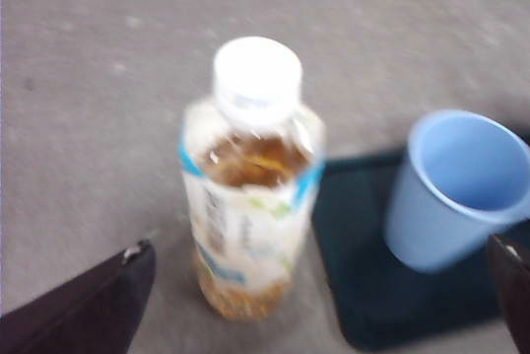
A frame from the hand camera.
Q1. If the camera were focused on the blue cup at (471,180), would switching to the white cap at (257,70) mean focusing farther away?
A1. no

Q2. Suppose a cable pulls the blue cup and the white cap at (257,70) toward the lens at the same speed. Does the blue cup arrive first?
A2. no

Q3. Is the gripper's right side, from the camera's view, the side facing the blue cup?
A3. yes

Q4. If the arm carries something sideways from the blue cup to the white cap at (257,70), which direction does it move across the picture, right or left?
A4. left

Q5. If you spun the picture half a turn, which of the blue cup or the white cap at (257,70) would sit higher in the frame?
A5. the blue cup

